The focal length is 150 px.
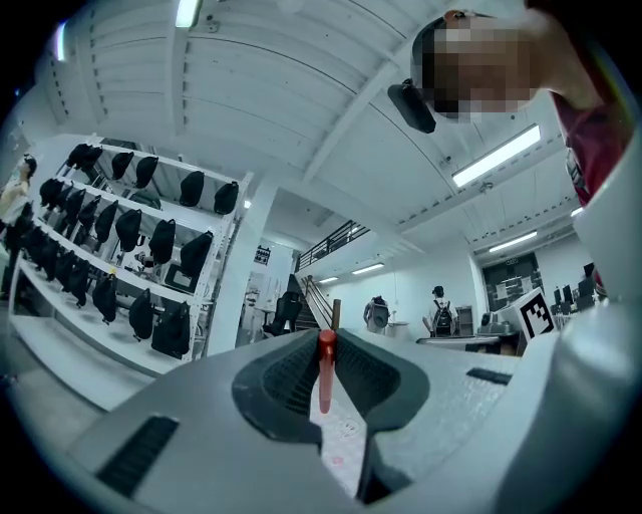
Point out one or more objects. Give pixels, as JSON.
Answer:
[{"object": "marker", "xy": [326, 369]}]

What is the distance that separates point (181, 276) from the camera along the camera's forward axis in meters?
0.780

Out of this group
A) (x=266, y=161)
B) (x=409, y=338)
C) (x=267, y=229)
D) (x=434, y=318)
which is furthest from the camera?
(x=267, y=229)

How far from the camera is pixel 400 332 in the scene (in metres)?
3.020

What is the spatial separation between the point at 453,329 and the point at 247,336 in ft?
13.017

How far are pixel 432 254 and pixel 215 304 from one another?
412.3 centimetres

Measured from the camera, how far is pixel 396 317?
3491 millimetres

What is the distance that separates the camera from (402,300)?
3.509 metres

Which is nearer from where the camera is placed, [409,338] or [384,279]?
[409,338]

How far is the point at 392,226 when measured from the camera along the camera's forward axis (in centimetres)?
274.5

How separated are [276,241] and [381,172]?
6.031 meters

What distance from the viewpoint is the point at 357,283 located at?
16.301 ft

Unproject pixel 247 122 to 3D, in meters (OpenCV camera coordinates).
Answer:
(-0.870, -1.550, 1.311)

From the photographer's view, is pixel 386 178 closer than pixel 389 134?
No

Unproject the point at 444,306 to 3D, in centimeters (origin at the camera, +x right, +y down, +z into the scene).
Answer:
(196.7, 80.6, 198.9)

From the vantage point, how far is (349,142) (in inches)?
59.33

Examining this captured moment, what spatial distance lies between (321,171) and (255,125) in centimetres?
102.4

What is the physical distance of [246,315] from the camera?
14.012ft
